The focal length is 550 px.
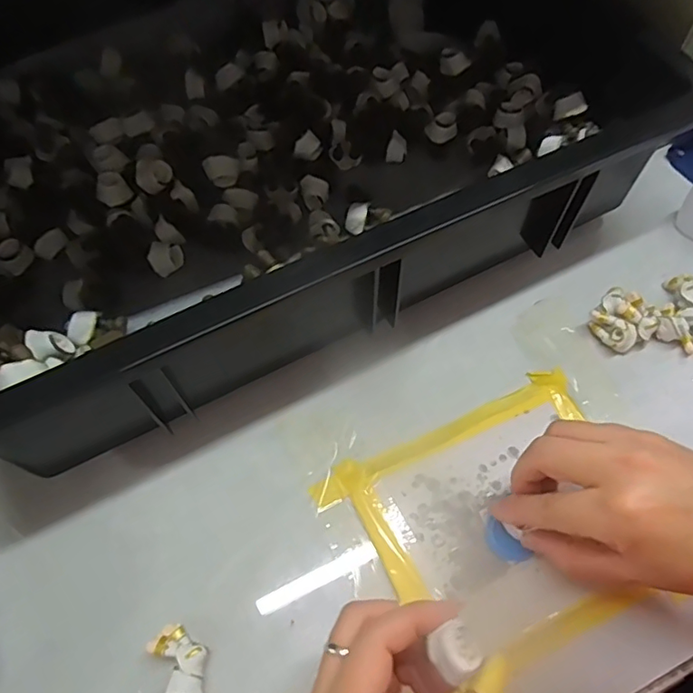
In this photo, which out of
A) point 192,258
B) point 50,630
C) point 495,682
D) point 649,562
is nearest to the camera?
point 495,682

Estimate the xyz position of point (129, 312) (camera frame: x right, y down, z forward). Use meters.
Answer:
(-0.131, -0.018, 0.349)

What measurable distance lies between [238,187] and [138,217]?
0.220ft

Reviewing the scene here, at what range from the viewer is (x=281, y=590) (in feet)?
0.944

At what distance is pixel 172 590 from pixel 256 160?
274 mm

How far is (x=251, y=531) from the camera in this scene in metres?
0.305

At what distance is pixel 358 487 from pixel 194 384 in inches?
4.50

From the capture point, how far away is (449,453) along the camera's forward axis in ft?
1.038

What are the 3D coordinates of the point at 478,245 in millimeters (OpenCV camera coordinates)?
(89, -66, 369)

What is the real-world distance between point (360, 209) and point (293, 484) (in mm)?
178

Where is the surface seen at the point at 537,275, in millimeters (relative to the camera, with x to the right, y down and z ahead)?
(132, -46, 373)

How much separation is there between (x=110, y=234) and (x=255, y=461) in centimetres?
17.6

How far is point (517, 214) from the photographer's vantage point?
1.215 feet

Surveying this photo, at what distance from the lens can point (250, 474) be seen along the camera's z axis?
31.8 centimetres

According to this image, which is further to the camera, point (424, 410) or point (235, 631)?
point (424, 410)

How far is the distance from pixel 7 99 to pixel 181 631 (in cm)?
36.2

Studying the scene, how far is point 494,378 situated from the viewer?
34.1 cm

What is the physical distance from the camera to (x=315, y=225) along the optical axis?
0.368 metres

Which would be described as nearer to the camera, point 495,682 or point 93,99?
point 495,682

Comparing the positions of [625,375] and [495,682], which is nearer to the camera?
[495,682]

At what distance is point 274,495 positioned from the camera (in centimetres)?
31.3

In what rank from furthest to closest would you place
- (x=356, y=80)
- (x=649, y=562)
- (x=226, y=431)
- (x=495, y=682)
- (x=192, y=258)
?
(x=356, y=80)
(x=192, y=258)
(x=226, y=431)
(x=649, y=562)
(x=495, y=682)

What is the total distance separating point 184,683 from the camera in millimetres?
248
